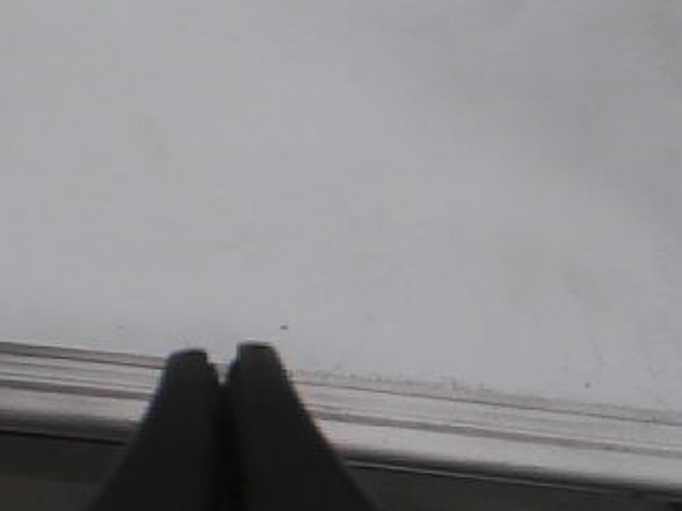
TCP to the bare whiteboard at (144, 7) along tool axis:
192 mm
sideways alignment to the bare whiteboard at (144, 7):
left: 20 mm
